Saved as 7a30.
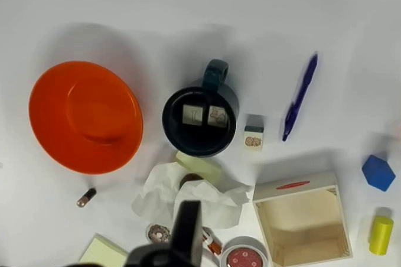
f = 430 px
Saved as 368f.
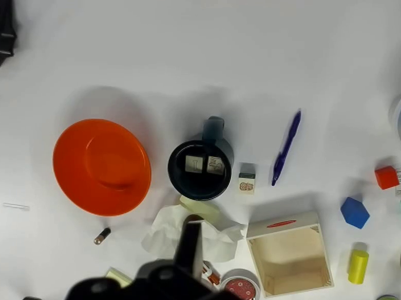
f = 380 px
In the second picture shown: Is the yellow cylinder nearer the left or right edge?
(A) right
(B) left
(A)
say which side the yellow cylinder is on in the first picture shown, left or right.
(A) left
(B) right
(B)
